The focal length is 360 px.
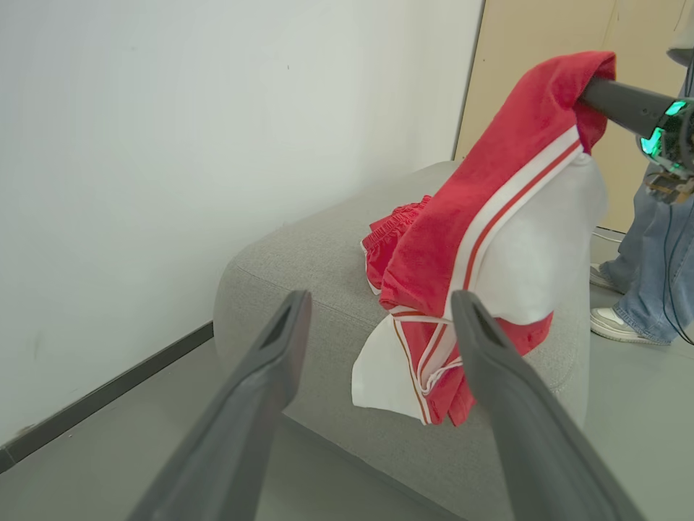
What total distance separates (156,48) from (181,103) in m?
0.097

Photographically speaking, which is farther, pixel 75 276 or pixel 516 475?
pixel 75 276

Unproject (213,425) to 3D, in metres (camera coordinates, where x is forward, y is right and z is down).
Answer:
(0.067, -0.024, 0.030)

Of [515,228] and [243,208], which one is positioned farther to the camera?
[243,208]

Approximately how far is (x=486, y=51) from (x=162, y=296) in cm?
195.6

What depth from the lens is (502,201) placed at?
0.688 feet

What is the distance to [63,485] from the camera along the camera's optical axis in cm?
61.4

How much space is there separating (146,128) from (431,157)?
59.14 inches

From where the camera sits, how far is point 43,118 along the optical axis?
0.532 metres

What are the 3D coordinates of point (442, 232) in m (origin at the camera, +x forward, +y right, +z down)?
(0.226, 0.063, -0.018)

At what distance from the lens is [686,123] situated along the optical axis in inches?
6.77

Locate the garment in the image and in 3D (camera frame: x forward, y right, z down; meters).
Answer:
(504, 217), at (0.209, 0.097, -0.026)

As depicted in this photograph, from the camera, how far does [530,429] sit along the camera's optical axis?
0.200 ft

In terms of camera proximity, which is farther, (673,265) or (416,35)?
(416,35)

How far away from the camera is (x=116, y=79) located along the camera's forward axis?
0.588 meters

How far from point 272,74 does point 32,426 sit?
835 millimetres

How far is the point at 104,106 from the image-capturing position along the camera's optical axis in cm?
58.9

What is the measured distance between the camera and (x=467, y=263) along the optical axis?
22.1 centimetres
